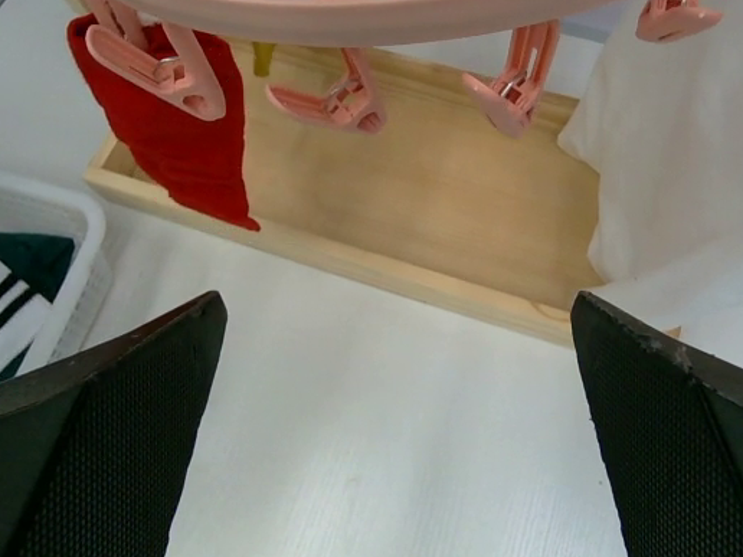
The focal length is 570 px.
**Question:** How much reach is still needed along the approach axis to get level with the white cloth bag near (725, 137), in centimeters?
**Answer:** Around 16.7 centimeters forward.

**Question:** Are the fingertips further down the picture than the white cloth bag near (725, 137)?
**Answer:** Yes.

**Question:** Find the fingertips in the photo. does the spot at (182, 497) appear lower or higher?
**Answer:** In the photo, the spot at (182, 497) appears lower than the fingertips.

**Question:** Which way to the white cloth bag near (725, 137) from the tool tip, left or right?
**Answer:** Looks like right.

